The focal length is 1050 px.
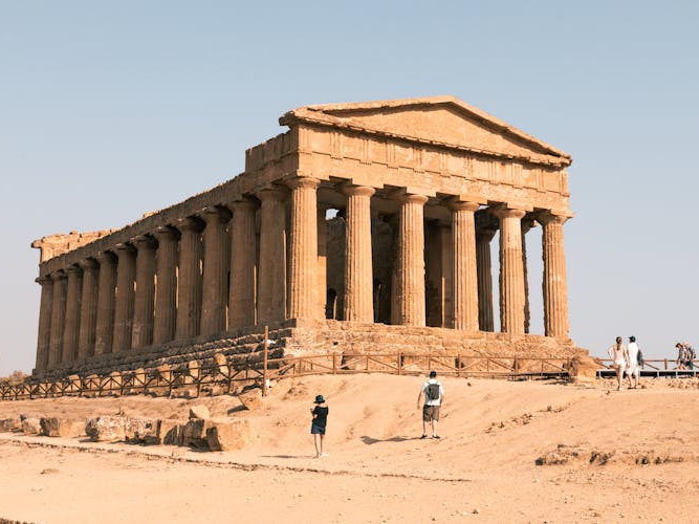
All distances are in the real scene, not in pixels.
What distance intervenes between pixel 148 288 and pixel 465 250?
18518 mm

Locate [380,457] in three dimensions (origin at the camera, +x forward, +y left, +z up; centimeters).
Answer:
(2331, -70, -433)

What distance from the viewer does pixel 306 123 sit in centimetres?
4204

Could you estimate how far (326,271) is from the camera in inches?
2105

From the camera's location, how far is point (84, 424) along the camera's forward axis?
33.5 meters

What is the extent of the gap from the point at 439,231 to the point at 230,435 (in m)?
27.7

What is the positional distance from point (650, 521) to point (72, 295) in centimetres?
5492

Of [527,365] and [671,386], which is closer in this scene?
[671,386]

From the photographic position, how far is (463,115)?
46826 millimetres

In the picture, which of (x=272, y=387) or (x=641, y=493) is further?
(x=272, y=387)

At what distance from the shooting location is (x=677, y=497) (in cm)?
1612

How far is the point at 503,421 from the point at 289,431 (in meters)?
6.29

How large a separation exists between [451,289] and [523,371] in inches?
497

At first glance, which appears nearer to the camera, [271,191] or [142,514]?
[142,514]

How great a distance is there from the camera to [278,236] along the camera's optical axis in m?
43.6

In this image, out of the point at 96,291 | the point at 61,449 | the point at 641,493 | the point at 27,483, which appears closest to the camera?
the point at 641,493

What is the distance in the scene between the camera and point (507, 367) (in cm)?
3776

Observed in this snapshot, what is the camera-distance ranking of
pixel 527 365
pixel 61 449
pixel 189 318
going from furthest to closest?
pixel 189 318
pixel 527 365
pixel 61 449

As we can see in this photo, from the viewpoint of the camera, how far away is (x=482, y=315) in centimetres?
5223

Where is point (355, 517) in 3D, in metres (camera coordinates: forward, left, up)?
(16.98, -0.10, -4.12)

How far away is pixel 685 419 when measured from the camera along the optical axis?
2077 centimetres

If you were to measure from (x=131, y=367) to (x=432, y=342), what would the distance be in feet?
56.6

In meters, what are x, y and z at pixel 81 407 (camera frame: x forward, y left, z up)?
(40.79, 10.40, -5.63)
